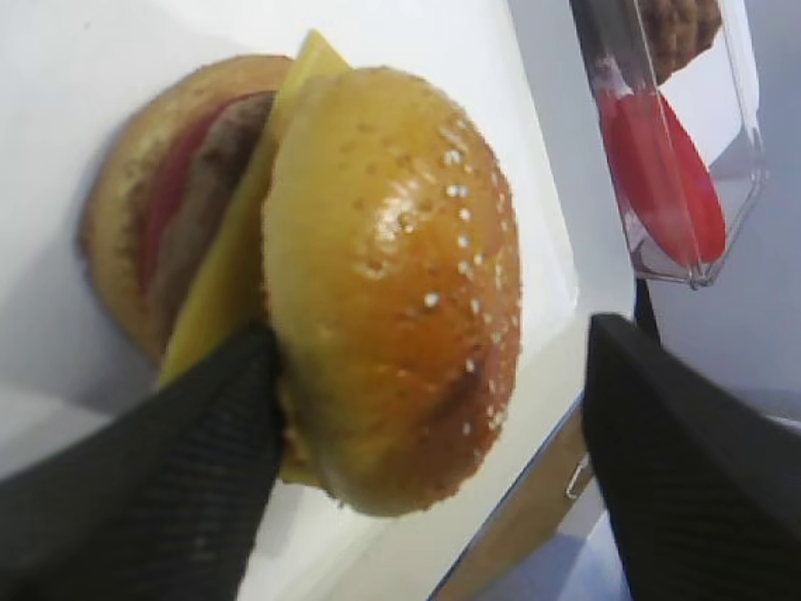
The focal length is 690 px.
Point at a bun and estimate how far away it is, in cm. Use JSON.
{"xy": [392, 243], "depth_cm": 10.7}
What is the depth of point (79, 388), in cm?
15.1
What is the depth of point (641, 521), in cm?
9.6
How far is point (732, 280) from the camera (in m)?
1.485
